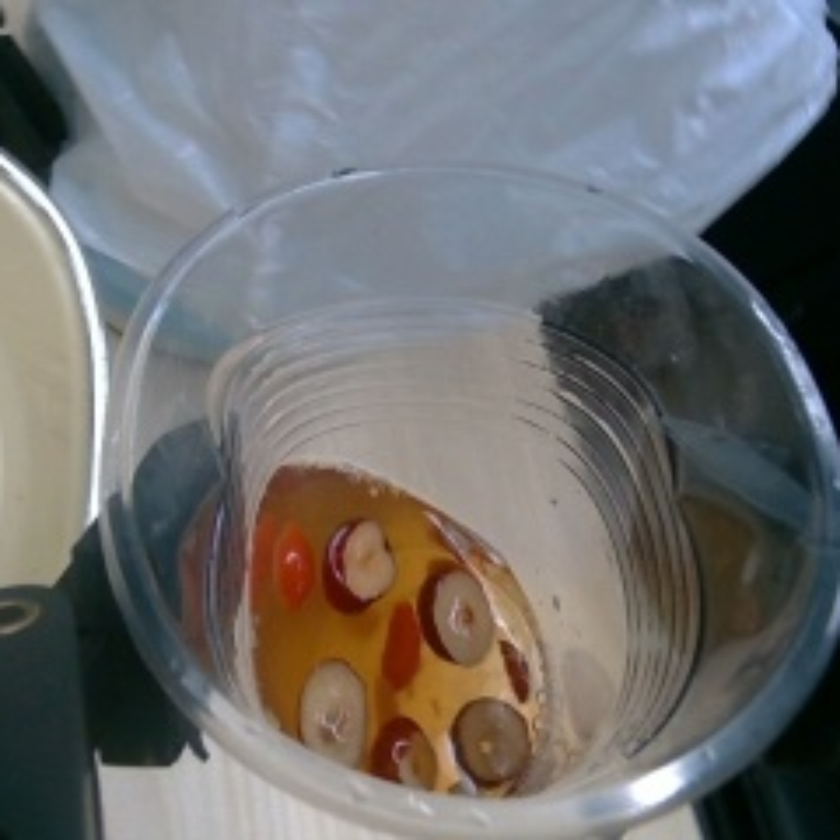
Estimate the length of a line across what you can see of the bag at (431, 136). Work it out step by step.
Physical size ≈ 24.1 cm
Opposite edges: (71, 136), (803, 136)
Size in pixels = 803 - 71 = 732 px
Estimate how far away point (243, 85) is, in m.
0.203
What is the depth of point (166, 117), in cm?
22.5
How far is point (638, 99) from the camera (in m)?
0.200
